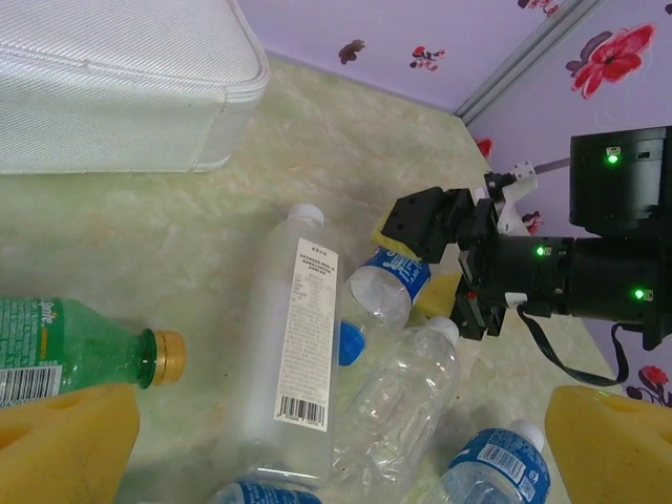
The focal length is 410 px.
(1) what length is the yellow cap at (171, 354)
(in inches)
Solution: Roughly 1.1 inches.
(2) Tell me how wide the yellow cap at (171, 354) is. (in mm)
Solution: It measures about 15 millimetres.
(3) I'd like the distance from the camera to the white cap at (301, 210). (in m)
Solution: Looks like 0.335 metres.
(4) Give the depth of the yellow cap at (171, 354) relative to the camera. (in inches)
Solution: The yellow cap at (171, 354) sits about 8.8 inches away.
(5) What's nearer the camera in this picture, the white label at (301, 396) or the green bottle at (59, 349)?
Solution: The closer one is the green bottle.
